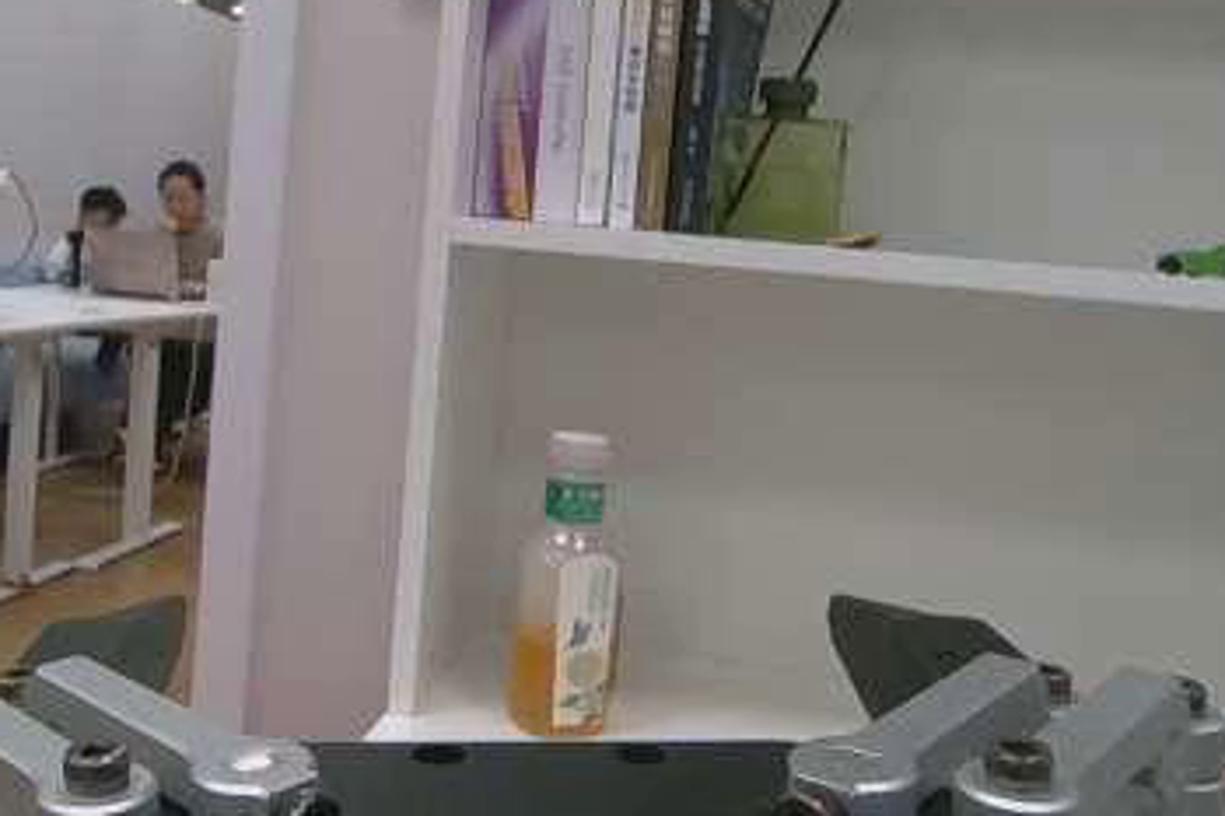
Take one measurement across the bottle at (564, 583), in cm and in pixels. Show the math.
Physical size ≈ 6.3 cm
Endpoints: (523, 580), (617, 589)
Size in the image = √((617 - 523)² + (589 - 580)²) = 94 px
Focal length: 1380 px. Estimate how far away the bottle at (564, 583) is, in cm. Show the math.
Depth = focal length × physical size / size in the image = 1380 × 6.3 / 94 = 92.5 cm
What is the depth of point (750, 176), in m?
0.98
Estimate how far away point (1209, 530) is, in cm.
102.9
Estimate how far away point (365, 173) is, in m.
1.19
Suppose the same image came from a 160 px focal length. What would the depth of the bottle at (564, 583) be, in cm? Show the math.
Depth = focal length × physical size / size in the image = 160 × 6.3 / 94 = 10.7 cm
